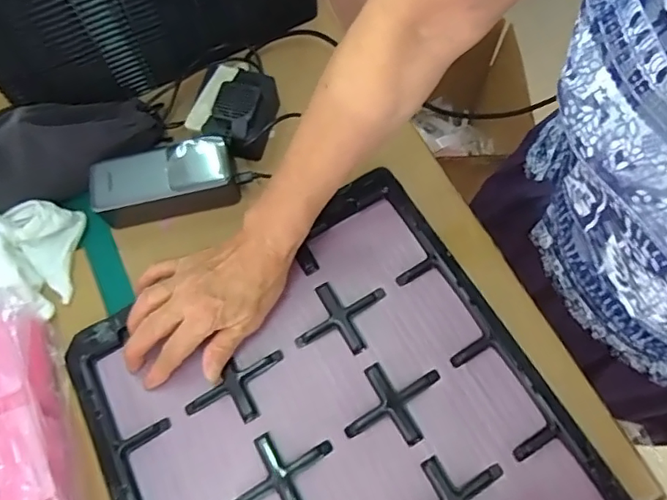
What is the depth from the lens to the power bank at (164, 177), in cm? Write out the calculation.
Edges: (89, 195), (234, 165)
Real span across the line of sight ≈ 14.3 cm
Apparent span = √((234 − 89)² + (195 − 165)²) = 148 px
Focal length ≈ 550 px
Distance from the camera = focal length × real span / apparent span = 550 × 14.3 / 148 = 53.1 cm
